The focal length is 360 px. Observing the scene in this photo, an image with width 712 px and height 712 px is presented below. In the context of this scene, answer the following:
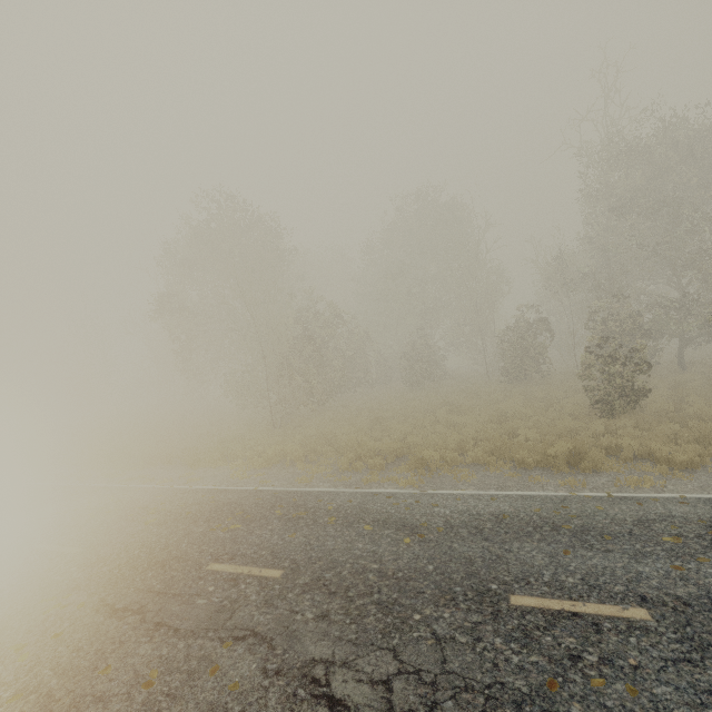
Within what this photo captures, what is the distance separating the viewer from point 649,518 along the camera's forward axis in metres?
6.22

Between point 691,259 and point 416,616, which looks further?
point 691,259

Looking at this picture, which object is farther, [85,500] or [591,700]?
[85,500]

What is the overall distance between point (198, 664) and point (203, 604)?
112cm

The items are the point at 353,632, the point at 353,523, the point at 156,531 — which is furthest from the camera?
the point at 156,531

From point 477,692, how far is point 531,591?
1.70 metres

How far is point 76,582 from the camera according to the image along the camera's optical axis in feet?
21.0

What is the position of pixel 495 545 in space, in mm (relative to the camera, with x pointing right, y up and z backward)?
(2324, -3157, -5926)

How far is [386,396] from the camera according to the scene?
77.6ft

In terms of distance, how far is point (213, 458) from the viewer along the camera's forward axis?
13.9 m

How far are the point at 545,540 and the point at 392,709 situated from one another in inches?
146

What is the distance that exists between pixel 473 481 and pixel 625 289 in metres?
18.0

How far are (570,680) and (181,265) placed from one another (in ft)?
92.5

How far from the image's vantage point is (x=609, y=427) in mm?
11164

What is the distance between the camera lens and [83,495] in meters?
11.4

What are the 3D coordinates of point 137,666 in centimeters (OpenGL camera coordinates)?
(-271, -385, -441)

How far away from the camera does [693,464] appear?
8.41 m

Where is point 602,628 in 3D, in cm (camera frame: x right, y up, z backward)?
(283, -312, -409)

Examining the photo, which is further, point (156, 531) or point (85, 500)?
point (85, 500)

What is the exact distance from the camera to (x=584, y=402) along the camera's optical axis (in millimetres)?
16203

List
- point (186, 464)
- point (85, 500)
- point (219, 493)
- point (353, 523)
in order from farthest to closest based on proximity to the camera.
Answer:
1. point (186, 464)
2. point (85, 500)
3. point (219, 493)
4. point (353, 523)
